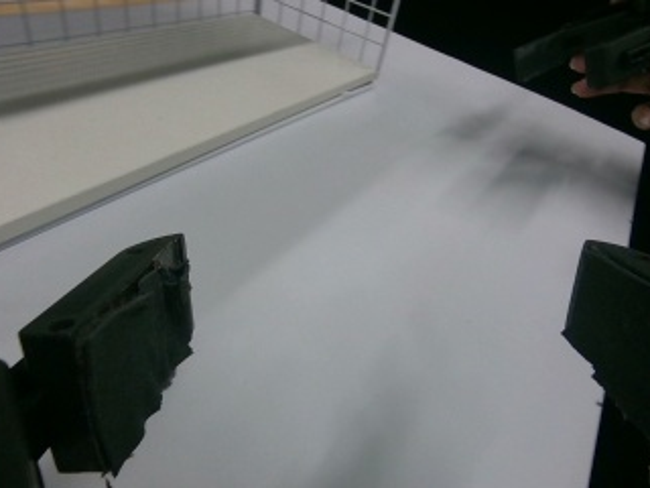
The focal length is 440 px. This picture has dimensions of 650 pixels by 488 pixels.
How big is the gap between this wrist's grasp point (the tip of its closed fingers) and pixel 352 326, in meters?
0.097

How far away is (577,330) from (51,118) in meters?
0.279

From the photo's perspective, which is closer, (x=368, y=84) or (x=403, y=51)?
(x=368, y=84)

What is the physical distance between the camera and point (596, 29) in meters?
0.317

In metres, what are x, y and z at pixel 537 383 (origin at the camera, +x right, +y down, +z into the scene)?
(0.098, 0.064, 0.200)

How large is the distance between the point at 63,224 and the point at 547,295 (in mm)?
257

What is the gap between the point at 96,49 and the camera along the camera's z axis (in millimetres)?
327

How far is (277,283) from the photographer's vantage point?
0.704ft

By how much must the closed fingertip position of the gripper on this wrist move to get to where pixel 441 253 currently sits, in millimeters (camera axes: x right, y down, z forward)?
(55, -2, 145)

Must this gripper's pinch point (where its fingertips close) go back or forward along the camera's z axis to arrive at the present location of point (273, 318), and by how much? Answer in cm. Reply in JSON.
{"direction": "forward", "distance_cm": 8.6}

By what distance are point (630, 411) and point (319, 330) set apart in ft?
0.450

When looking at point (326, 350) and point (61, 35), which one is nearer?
point (326, 350)

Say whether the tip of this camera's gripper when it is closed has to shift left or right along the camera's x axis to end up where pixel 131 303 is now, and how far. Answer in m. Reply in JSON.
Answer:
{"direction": "left", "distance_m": 0.043}

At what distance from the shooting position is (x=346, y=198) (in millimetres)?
279

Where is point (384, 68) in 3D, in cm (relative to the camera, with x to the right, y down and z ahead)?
(6.5, -18.9, 47.2)

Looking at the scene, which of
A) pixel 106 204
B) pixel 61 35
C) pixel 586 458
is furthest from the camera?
pixel 61 35

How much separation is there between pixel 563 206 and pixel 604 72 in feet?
0.341

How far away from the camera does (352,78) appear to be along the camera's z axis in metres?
0.392

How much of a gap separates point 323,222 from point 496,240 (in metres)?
0.112

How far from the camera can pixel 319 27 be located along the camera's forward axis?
19.04 inches

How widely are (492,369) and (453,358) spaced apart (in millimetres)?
19

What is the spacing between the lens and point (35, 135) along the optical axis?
239 millimetres

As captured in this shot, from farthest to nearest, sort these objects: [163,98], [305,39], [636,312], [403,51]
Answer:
[403,51] > [305,39] > [163,98] > [636,312]

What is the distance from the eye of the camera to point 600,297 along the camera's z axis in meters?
0.074

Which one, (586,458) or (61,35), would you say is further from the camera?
(61,35)

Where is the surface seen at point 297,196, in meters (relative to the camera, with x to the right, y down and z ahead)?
(-0.017, -0.029, 0.270)

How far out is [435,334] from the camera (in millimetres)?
210
